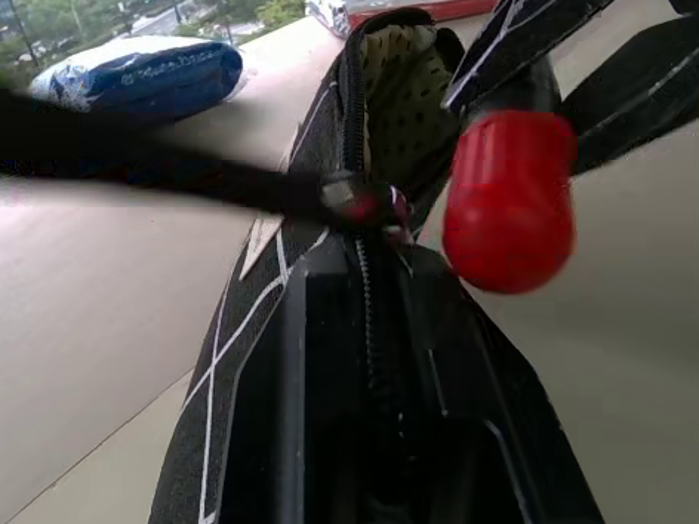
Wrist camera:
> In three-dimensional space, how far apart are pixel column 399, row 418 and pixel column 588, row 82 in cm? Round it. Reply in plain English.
~7 cm
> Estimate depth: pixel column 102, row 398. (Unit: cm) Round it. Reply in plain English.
Looks like 23 cm.
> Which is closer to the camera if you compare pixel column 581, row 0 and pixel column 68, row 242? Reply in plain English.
Going with pixel column 581, row 0.
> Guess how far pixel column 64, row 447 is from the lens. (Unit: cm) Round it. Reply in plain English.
Looks like 21 cm.
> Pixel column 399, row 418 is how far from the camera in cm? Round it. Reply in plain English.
It's 6 cm away.
